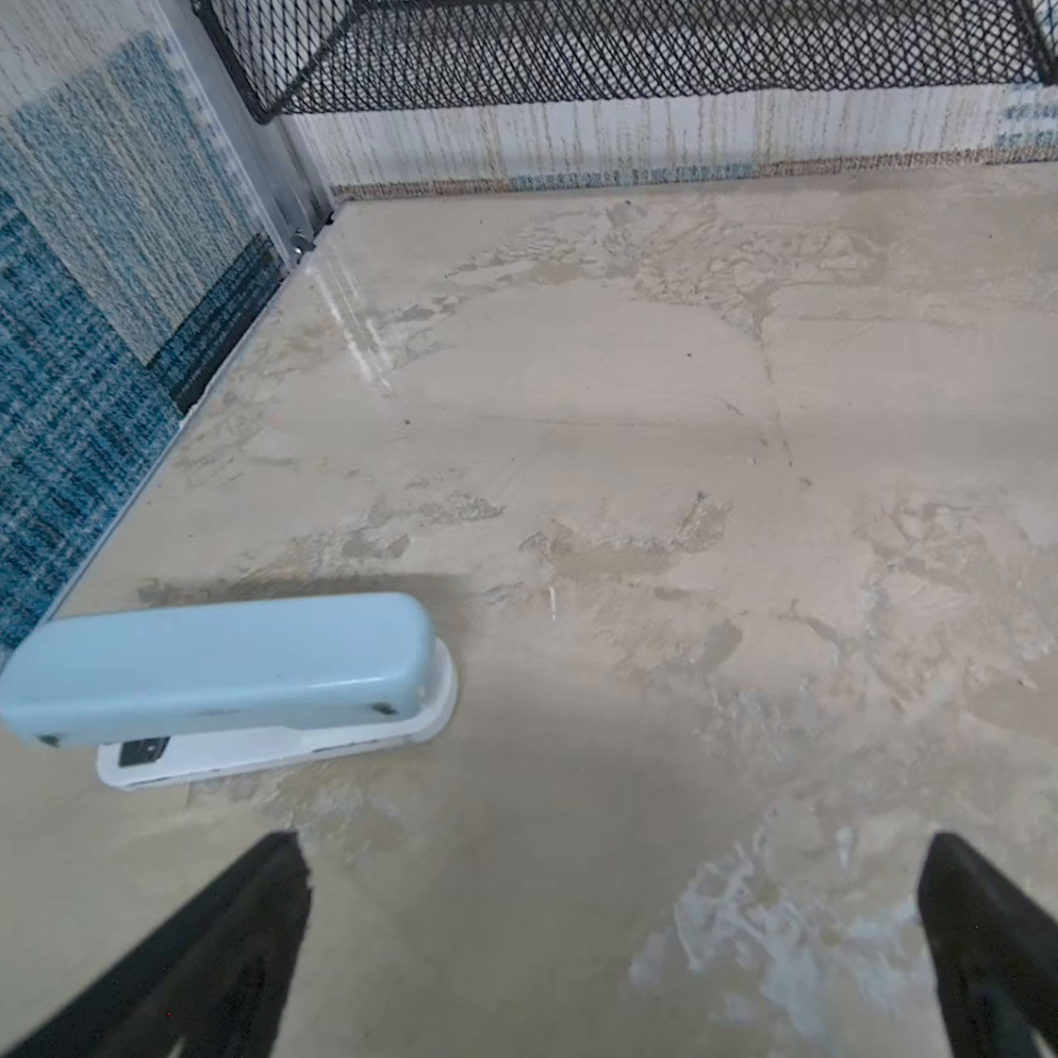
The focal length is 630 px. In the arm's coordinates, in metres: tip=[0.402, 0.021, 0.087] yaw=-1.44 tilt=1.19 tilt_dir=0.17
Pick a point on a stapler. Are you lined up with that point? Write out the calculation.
Stapler: pixel (246, 685)
Spot straight below the gripper: (647, 956)
Error right in the picture ~ -0.098 m
Error up in the picture ~ 0.051 m
Picture right, in the arm's axes = (cos(yaw), sin(yaw)) = (cos(-1.44), sin(-1.44)) = (0.130, -0.991)
Picture up, in the arm's axes = (-sin(yaw), cos(yaw)) = (0.991, 0.130)
Move = error right * picture right + error up * picture up = -0.098 * (0.130, -0.991) + 0.051 * (0.991, 0.130) = (0.038, 0.104) m
New position = tip + move = (0.402, 0.021) + (0.038, 0.104) = (0.440, 0.125) m
Distance to move = sqrt(0.038**2 + 0.104**2) = 0.111 m
Lined up (within 0.02 m)? 0.111 >= 0.02, so no
